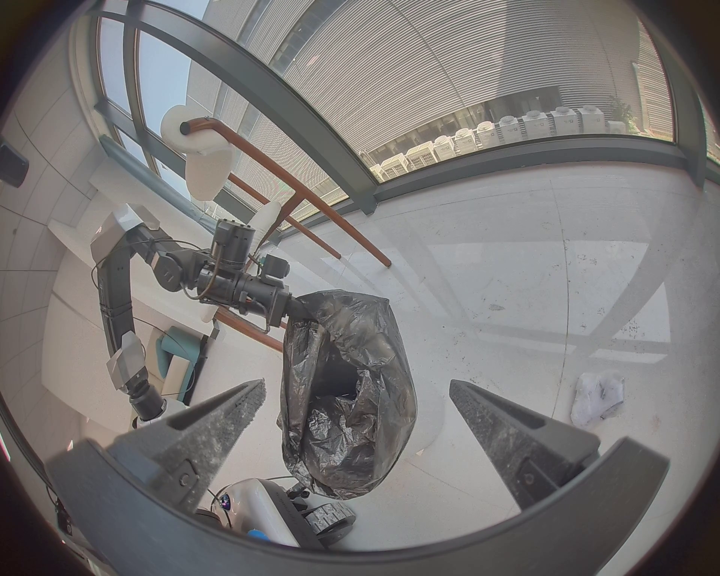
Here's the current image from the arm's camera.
Operator: Which object lies further away from the lens, the spot at pixel x=496, y=326 or the spot at pixel x=431, y=210?
Robot: the spot at pixel x=431, y=210
Operator: The spot at pixel x=362, y=146 or the spot at pixel x=419, y=135: which one is farther away from the camera?
Robot: the spot at pixel x=362, y=146
Operator: Report the depth value at the spot at pixel x=440, y=403. Give it in mm. Roughly is fine.
Robot: 373mm
Operator: What's the distance to the spot at pixel x=482, y=155 from the camera position? Give it in mm. Roughly is fine.
Robot: 554mm
Operator: Give me the range from the camera to the spot at pixel x=402, y=263. Give it in mm. Roughly is fine.
Robot: 662mm
Operator: For the log: distance between the spot at pixel x=482, y=155 and the spot at pixel x=431, y=210? Give it in mm. Roughly is fine.
Robot: 298mm
